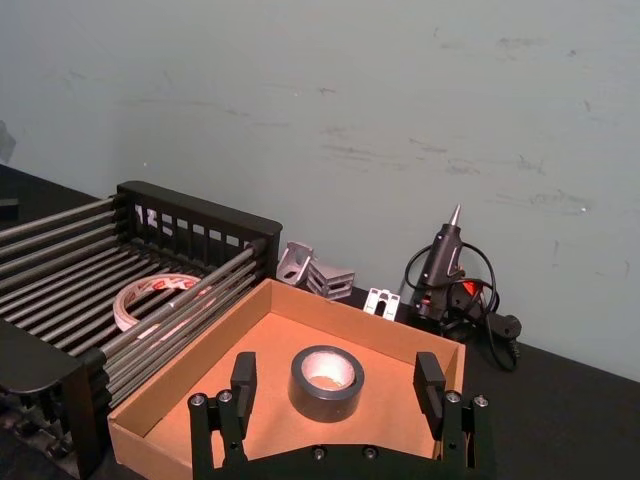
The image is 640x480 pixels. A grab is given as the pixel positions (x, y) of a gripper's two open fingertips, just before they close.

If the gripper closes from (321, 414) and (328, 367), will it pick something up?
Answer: No

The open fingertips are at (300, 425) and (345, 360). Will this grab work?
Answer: Yes

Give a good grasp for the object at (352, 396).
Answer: [[276, 379], [372, 397]]

